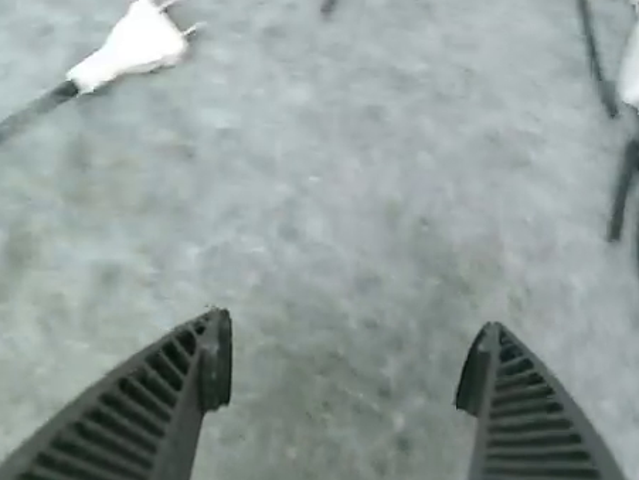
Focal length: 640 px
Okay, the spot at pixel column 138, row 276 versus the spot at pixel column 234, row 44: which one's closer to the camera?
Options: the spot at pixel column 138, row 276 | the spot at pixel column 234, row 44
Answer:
the spot at pixel column 138, row 276
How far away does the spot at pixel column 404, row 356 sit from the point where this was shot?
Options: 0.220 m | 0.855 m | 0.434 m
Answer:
0.220 m
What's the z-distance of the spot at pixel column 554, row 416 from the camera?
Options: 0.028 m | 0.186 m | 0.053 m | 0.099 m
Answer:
0.099 m
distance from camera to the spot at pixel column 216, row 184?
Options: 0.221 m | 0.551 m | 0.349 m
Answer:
0.221 m
